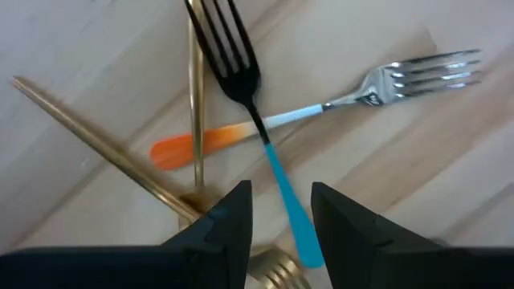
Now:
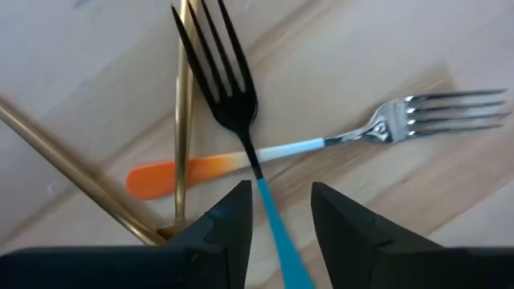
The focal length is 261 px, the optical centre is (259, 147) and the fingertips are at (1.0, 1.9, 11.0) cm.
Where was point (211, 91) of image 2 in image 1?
[219, 69]
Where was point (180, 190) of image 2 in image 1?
[198, 160]
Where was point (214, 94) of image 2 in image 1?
[222, 71]
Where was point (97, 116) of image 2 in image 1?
[120, 97]
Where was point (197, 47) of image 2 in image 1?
[205, 28]
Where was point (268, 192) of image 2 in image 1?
[275, 157]
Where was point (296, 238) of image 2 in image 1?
[303, 197]
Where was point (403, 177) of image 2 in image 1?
[394, 136]
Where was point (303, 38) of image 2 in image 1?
[298, 14]
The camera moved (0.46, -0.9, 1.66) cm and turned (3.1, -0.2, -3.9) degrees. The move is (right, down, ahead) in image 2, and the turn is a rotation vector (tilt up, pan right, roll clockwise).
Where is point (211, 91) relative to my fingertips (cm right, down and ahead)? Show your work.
Same point in image 1: (219, 69)
Lens distortion: small
Without the rotation = (219, 69) rotated by (-3.1, 0.2, 3.9) degrees = (225, 82)
Parallax in x = 225 − 211 = 14 px
Pixels from centre = 225 − 259 = -34 px
Depth = (focal length × move right − pixels from centre × move ahead) ÷ parallax = (261 × 0.46 − (-34) × 1.66) ÷ 14 = (120.06 − (-56.44)) ÷ 14 = 176.5 ÷ 14 = 12.6 cm
Right of the camera = (x − centre x) × depth ÷ focal length = (211 − 259) × 12.6 ÷ 261 = -2.3 cm
Down from the camera = (y − centre y) × depth ÷ focal length = (91 − 147) × 12.6 ÷ 261 = -2.7 cm
Offset = (right, down, depth) − fingertips = (-2.3, -2.7, 12.6) − (1.0, 1.9, 11.0) = (-3.3, -4.6, 1.6) cm
Between the fingers? no
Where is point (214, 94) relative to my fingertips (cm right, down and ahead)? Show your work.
Same point in image 1: (222, 71)
Lens distortion: small
Without the rotation = (222, 71) rotated by (-3.1, 0.2, 3.9) degrees = (228, 84)
Parallax in x = 228 − 214 = 14 px
Pixels from centre = 228 − 259 = -31 px
Depth = (focal length × move right − pixels from centre × move ahead) ÷ parallax = (261 × 0.46 − (-31) × 1.66) ÷ 14 = (120.06 − (-51.46)) ÷ 14 = 171.52 ÷ 14 = 12.3 cm
Right of the camera = (x − centre x) × depth ÷ focal length = (214 − 259) × 12.3 ÷ 261 = -2.1 cm
Down from the camera = (y − centre y) × depth ÷ focal length = (94 − 147) × 12.3 ÷ 261 = -2.5 cm
Offset = (right, down, depth) − fingertips = (-2.1, -2.5, 12.3) − (1.0, 1.9, 11.0) = (-3.1, -4.4, 1.3) cm
Between the fingers? no
